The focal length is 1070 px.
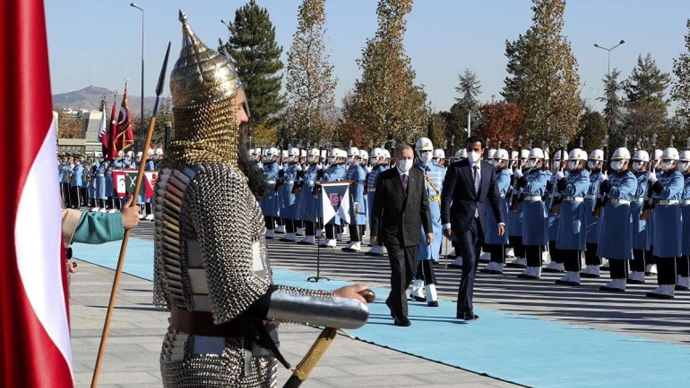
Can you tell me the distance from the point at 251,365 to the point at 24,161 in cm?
140

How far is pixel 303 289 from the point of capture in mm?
3402

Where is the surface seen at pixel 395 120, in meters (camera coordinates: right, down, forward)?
(2.31, -3.38, 49.34)

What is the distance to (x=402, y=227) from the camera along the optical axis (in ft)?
38.5

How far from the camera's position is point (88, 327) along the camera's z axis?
10.6 m

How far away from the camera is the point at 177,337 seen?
3.51 m

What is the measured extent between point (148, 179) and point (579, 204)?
37.5 feet

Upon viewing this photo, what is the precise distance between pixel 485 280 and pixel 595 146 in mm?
47381

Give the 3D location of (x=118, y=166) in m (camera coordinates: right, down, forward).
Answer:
(-7.83, -0.94, 37.19)

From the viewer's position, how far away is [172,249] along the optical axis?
3484 mm

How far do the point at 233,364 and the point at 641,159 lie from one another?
13.7m

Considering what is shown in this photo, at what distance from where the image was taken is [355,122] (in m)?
66.4

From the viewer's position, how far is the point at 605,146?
2214 cm

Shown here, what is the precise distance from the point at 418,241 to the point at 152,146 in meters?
31.5

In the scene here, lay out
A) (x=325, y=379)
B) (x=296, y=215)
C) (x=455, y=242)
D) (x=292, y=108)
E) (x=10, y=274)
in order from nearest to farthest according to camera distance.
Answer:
(x=10, y=274)
(x=325, y=379)
(x=455, y=242)
(x=296, y=215)
(x=292, y=108)

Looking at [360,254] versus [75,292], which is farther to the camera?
[360,254]

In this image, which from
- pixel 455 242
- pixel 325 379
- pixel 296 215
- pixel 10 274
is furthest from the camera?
pixel 296 215

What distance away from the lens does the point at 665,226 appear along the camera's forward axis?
15.6 m

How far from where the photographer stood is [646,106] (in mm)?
73250

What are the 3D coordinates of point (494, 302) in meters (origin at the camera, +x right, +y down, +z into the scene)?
(1.93, 1.41, 13.91)

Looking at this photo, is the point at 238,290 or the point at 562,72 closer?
the point at 238,290

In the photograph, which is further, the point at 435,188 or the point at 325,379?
the point at 435,188

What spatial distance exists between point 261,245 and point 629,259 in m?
13.3
